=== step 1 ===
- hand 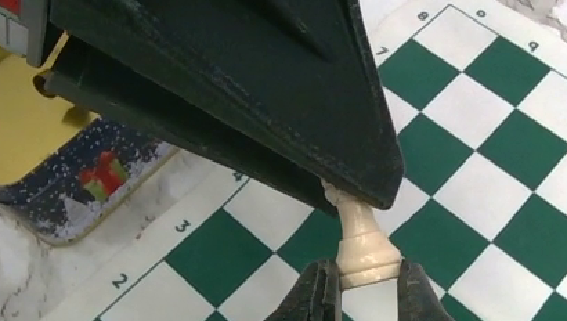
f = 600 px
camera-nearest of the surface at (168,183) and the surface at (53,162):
the surface at (53,162)
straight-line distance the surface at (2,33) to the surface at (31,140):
21 centimeters
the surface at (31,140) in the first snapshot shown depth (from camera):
33 centimeters
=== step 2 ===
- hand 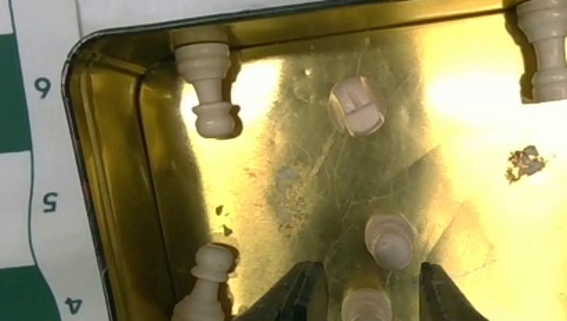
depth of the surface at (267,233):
20 centimeters
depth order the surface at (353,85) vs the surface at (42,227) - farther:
the surface at (42,227)
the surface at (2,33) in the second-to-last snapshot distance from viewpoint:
14 centimeters
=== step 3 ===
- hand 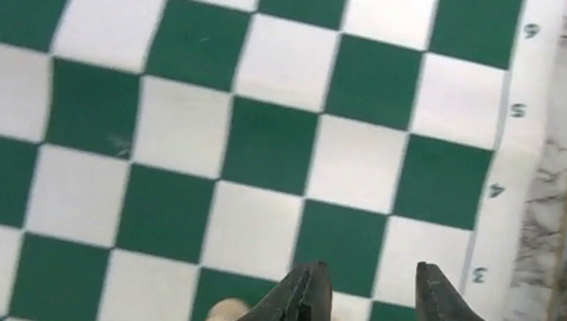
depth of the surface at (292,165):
26 centimeters
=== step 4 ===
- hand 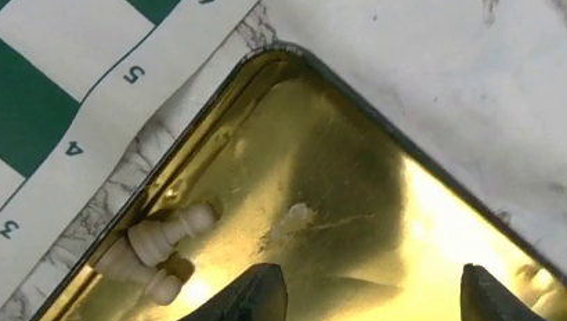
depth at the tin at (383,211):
22 centimeters
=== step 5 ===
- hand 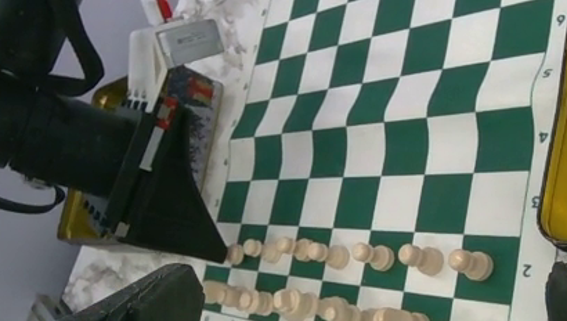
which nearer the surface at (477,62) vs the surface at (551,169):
the surface at (551,169)
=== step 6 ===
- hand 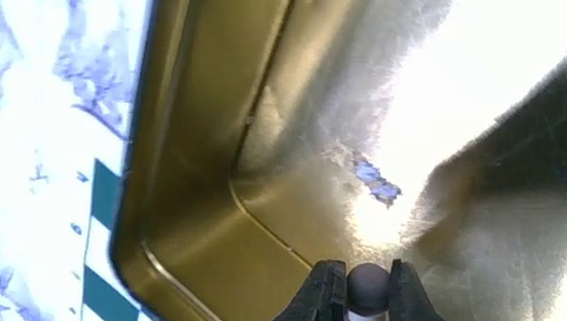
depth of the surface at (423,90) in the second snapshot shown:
19 centimeters
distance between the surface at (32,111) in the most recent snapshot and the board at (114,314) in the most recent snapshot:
11 centimeters
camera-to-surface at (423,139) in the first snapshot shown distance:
31 centimeters
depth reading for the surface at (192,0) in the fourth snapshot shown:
22 centimeters
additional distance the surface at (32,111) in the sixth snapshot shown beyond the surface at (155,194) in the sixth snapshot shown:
11 centimeters
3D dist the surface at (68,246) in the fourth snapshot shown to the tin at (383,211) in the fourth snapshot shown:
11 centimeters
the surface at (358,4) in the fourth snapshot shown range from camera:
22 centimeters
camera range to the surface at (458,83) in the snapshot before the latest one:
37 centimeters
